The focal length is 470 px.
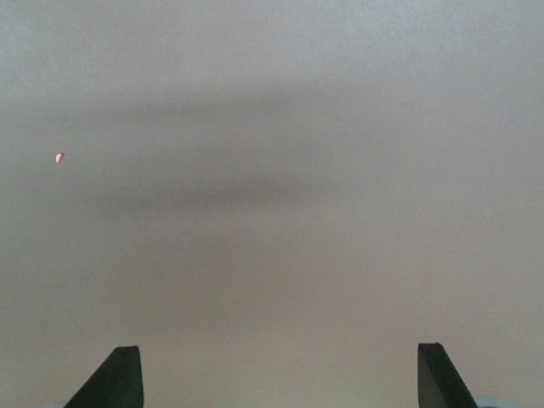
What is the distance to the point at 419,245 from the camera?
623 millimetres

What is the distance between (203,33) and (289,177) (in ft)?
0.677

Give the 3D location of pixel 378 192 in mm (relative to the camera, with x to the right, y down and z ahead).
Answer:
(139, -15, 604)

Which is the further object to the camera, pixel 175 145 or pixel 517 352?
pixel 517 352

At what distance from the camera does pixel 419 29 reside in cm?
53.4

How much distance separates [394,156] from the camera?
58.6 centimetres

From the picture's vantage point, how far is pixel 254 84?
575 millimetres

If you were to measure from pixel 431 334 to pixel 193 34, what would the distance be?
51.7 centimetres

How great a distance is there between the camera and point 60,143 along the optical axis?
0.625 meters

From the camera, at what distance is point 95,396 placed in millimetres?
126

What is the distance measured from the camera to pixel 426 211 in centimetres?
60.6

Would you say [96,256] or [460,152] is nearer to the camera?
[460,152]

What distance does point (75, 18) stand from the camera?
0.571 m

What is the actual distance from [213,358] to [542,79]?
58.7 cm

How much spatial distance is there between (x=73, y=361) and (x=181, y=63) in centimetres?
47.3

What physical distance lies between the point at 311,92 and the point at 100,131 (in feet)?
0.900

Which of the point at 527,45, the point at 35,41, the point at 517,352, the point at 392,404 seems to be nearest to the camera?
the point at 527,45

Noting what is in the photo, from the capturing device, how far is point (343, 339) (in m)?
0.680

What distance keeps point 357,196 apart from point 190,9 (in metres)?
0.309

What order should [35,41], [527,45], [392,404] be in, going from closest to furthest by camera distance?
1. [527,45]
2. [35,41]
3. [392,404]

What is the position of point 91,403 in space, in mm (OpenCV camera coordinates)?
(-45, 50, 123)

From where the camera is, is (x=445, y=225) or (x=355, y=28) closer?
(x=355, y=28)

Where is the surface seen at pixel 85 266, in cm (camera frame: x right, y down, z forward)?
(-25.8, 8.6, 68.1)
